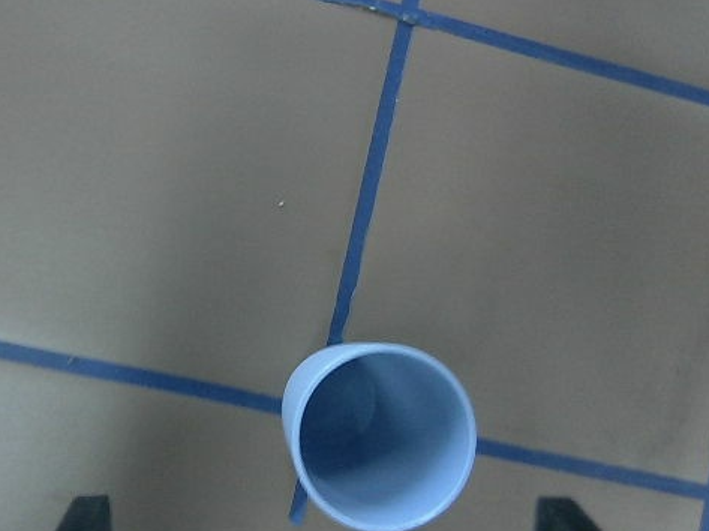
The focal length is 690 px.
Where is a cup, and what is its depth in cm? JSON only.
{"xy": [376, 416], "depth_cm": 39.1}
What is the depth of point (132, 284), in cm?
38.3
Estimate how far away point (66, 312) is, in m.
0.379
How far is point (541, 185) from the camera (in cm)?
40.9
